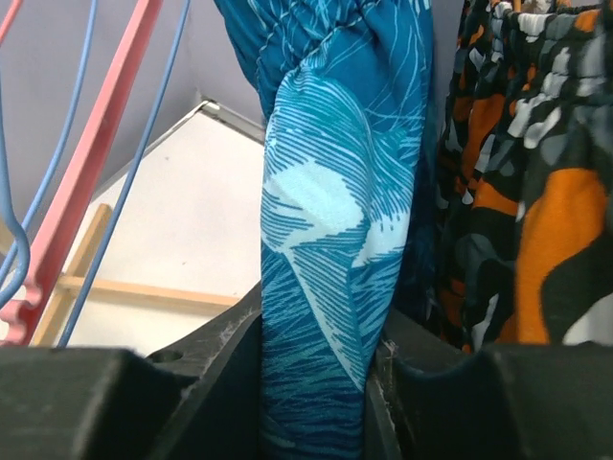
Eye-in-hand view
### Depth to the orange-black-white camouflage shorts located at (570, 192), please. Measure in millimetres. A rough figure will do. Number only.
100

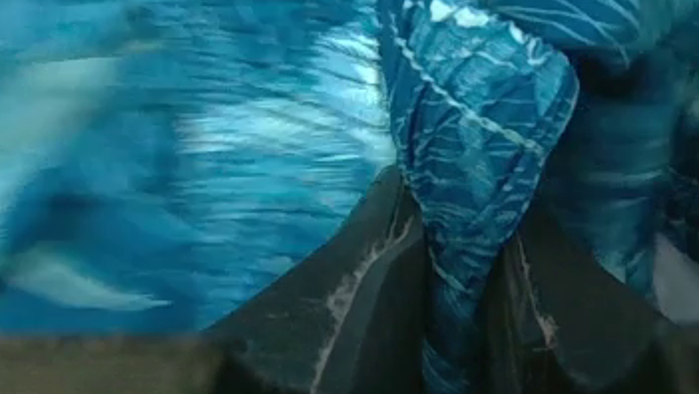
### Depth to the blue patterned shorts located at (470, 86), please. Measure in millimetres. A rough figure will do. Number only.
111

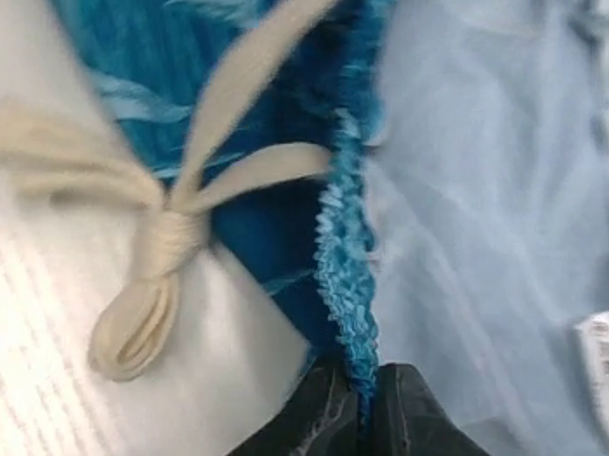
### Depth to the surface at (443, 40), please. Measure in millimetres. A rough figure will do. Number only.
193

